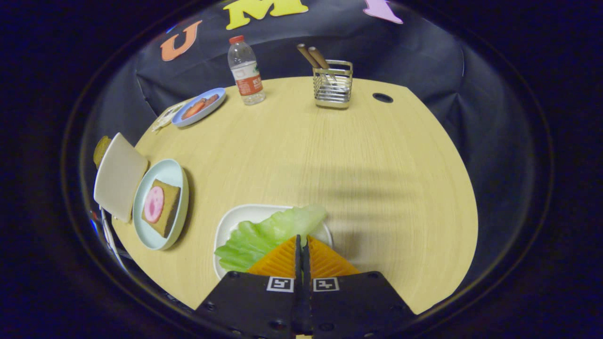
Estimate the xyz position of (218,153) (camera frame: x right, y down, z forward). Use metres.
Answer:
(-0.159, -0.041, 0.243)

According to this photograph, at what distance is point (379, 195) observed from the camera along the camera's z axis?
0.578ft

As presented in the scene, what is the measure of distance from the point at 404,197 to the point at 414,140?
14.5cm

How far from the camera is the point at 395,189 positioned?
0.178 metres

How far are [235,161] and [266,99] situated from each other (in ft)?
0.763

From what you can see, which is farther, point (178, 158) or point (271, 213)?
point (178, 158)

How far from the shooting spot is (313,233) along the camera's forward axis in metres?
0.153

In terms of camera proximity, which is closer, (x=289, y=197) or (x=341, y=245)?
(x=341, y=245)

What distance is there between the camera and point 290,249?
111 mm

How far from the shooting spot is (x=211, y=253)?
146mm

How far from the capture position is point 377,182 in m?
0.187

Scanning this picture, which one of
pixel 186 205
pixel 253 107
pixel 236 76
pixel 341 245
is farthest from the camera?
pixel 253 107

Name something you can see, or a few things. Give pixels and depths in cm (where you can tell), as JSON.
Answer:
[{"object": "brown bread slice", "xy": [166, 207]}, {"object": "white rectangular tray", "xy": [231, 219], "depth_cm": 16.8}, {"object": "round pale wooden table", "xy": [367, 155], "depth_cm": 21.4}, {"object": "pale blue oval plate", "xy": [176, 175], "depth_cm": 20.2}, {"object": "light green lettuce leaf", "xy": [268, 233], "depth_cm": 15.0}, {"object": "cream-coloured toaster", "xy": [118, 176]}]

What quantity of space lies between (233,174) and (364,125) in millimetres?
247

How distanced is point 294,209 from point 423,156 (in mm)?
238

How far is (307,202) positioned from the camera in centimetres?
18.1

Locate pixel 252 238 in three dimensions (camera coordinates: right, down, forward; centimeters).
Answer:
(-5.9, 8.2, 14.4)

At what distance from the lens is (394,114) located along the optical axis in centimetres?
27.4
